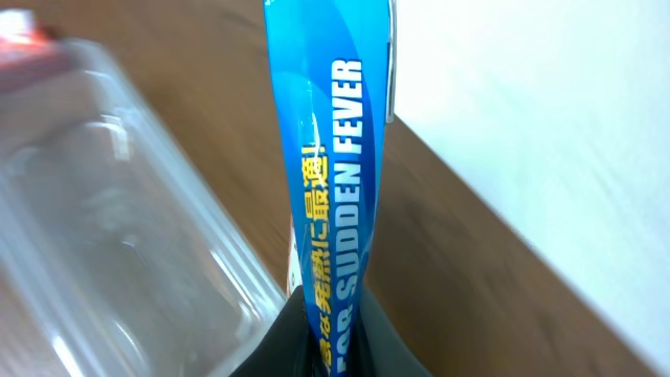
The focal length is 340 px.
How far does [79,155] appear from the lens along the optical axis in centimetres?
36.2

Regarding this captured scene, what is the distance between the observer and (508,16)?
0.340 metres

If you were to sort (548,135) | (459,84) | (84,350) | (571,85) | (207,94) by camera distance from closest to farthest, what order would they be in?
(84,350) < (571,85) < (548,135) < (459,84) < (207,94)

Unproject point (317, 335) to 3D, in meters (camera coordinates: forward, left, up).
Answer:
(0.065, 0.003, -0.028)

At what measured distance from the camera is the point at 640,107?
31.3 cm

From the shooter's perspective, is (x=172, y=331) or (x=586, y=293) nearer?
(x=172, y=331)

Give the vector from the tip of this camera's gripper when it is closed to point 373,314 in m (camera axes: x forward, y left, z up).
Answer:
(-0.020, -0.009, 0.007)

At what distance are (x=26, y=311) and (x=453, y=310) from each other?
43.0 centimetres

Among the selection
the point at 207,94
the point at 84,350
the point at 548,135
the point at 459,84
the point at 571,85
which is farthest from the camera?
the point at 207,94

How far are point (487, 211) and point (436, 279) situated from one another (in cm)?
14.4

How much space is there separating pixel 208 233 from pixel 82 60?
273 millimetres

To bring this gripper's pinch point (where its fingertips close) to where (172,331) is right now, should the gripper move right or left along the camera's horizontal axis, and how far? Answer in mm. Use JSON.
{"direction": "left", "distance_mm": 150}

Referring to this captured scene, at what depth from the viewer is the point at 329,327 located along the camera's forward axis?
0.208ft

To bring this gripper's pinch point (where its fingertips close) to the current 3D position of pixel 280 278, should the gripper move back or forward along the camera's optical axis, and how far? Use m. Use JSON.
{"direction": "forward", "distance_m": 0.272}

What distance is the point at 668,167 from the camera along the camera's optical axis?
1.067 ft

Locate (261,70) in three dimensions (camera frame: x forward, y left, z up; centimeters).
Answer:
(48.5, 10.1, 16.6)

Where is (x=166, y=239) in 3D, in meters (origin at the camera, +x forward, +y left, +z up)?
(0.351, 0.171, -0.054)

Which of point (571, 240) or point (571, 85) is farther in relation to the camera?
point (571, 240)

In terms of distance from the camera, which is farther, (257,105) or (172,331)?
(257,105)

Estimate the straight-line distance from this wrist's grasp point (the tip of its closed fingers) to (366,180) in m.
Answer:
0.049

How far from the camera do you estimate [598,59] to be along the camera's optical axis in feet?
1.028

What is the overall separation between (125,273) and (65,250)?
59 mm

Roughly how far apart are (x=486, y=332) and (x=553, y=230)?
0.164m

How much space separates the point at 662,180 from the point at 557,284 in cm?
19.7

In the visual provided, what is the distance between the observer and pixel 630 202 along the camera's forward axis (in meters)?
0.365

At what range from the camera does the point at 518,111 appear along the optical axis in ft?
1.278

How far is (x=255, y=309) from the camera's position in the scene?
0.346 meters
